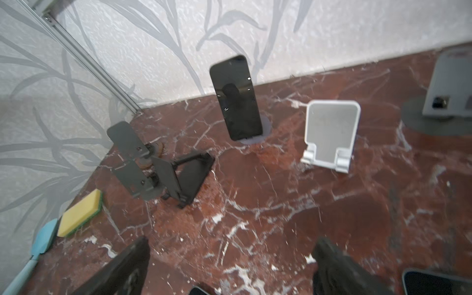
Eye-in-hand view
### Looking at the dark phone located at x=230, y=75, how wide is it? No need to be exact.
Just about 0.07 m.

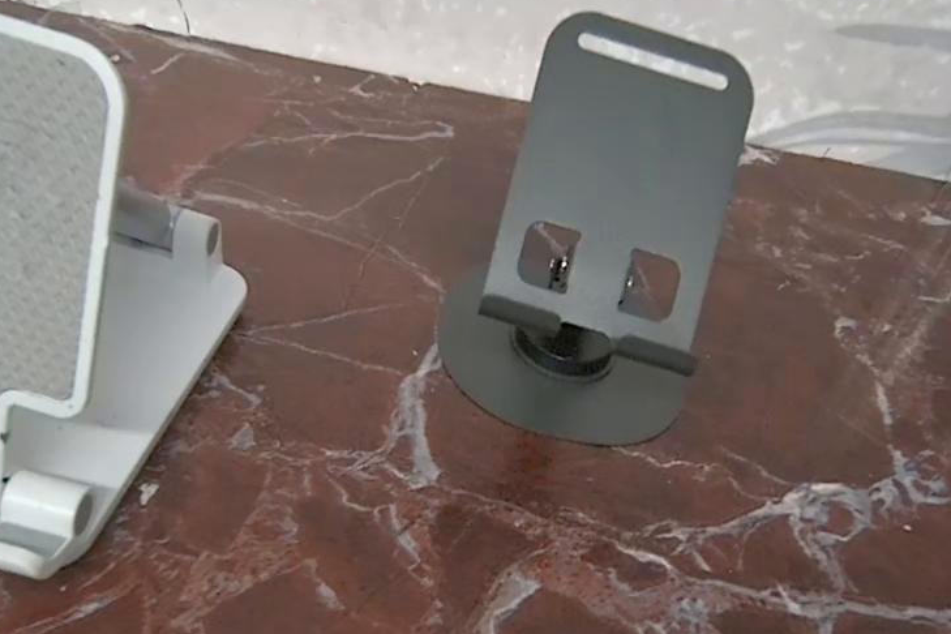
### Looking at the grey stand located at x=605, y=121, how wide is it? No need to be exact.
Just about 0.06 m.

